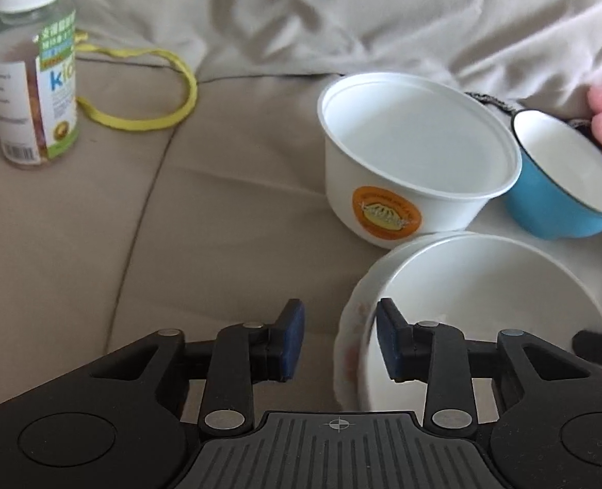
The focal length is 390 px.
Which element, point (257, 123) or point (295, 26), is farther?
point (295, 26)

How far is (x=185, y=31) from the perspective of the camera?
429 mm

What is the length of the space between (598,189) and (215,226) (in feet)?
1.170

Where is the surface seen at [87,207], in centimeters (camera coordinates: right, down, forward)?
(-16.9, -2.6, 27.1)

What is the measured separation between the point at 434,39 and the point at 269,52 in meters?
0.211

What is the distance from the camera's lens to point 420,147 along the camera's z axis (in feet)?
0.958

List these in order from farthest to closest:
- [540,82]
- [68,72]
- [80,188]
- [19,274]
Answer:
[540,82] → [80,188] → [68,72] → [19,274]

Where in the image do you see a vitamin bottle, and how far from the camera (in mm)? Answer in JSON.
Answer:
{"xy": [32, 70], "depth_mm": 206}

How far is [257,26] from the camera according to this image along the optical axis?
1.392 feet

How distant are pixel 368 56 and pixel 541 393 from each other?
460 millimetres

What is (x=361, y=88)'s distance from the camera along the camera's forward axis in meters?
0.275

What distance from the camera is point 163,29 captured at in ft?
1.380

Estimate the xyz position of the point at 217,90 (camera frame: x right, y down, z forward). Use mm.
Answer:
(-96, -169, 399)

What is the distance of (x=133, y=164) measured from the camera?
1.020ft

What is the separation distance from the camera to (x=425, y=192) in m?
0.200

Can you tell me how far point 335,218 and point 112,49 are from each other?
359mm

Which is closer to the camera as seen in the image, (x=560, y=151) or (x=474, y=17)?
(x=560, y=151)

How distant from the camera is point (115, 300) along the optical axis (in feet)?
0.785
